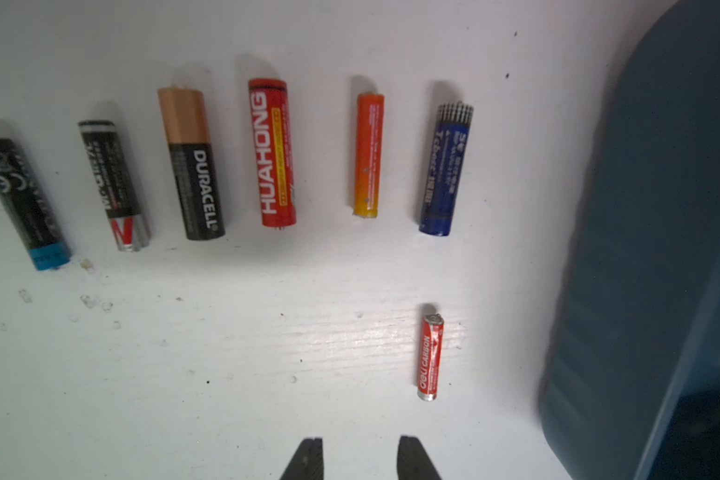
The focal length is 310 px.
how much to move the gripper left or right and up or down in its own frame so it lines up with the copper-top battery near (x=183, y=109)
Move the gripper 6.0 centimetres left and 8.7 centimetres up.
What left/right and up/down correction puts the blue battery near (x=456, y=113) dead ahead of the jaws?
It needs 3.4 centimetres right and 8.6 centimetres up.
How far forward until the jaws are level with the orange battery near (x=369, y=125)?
6.4 centimetres in the pointing direction.
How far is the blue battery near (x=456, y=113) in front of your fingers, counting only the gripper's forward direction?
About 6.6 centimetres along the axis.
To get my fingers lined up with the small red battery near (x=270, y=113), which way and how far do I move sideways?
Approximately 3.2 centimetres left.
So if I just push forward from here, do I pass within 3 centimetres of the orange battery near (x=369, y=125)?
No
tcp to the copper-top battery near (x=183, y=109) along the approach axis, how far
About 5.3 centimetres, forward only.
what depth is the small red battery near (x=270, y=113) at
Around 10.6 centimetres.
